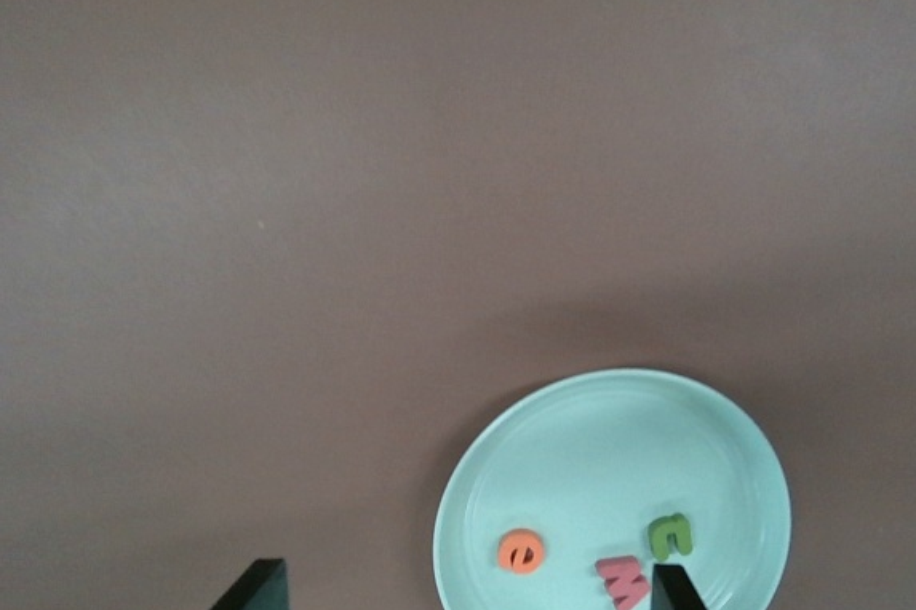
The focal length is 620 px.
> How far away along the pointing direction is the green plate at (592, 439) from the gripper fingertips in inches?
7.0
> how much to nudge the hand left or right for the green plate at (592, 439)
I need it in inches.
right: 2.2
